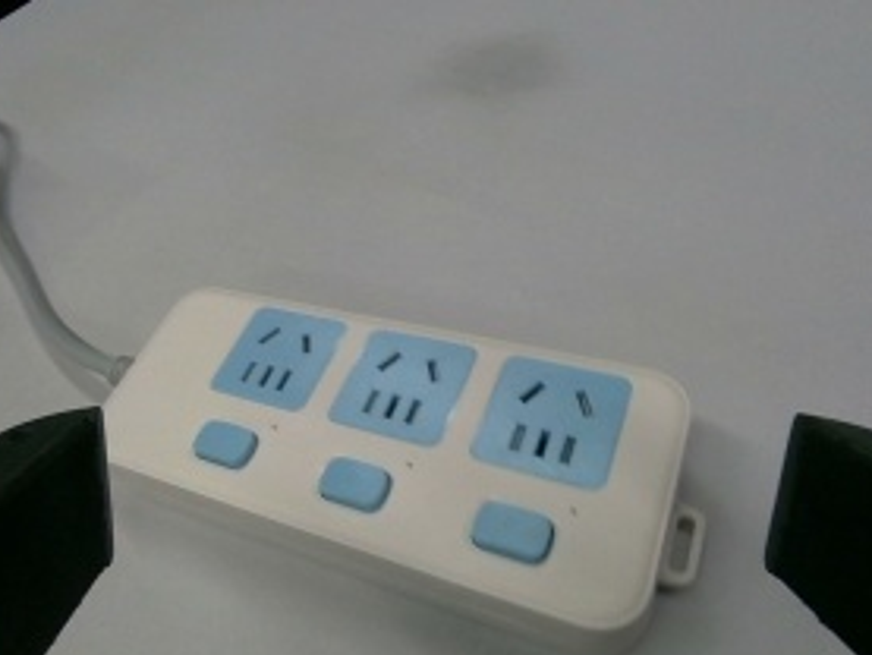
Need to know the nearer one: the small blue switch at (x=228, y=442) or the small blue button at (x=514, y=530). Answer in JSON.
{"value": "small blue button"}
